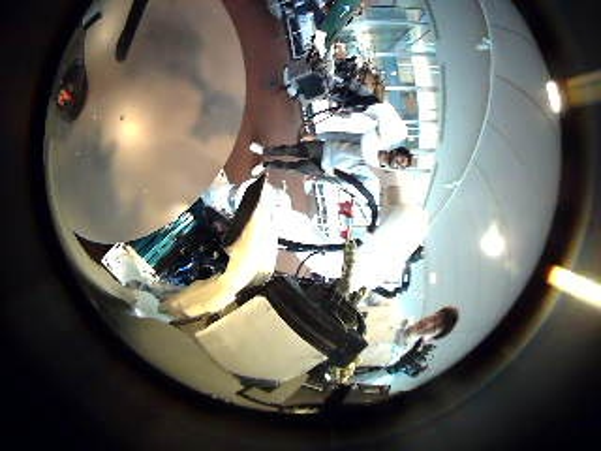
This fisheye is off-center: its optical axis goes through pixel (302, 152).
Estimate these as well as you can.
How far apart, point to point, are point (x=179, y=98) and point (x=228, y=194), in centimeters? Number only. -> 34.3
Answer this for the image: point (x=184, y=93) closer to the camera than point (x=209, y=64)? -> Yes.
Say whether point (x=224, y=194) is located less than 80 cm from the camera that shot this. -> Yes.
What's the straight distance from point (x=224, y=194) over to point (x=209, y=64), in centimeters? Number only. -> 46.3
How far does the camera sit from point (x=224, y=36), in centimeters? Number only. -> 42.2
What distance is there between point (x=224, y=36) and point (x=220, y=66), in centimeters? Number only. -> 14.7
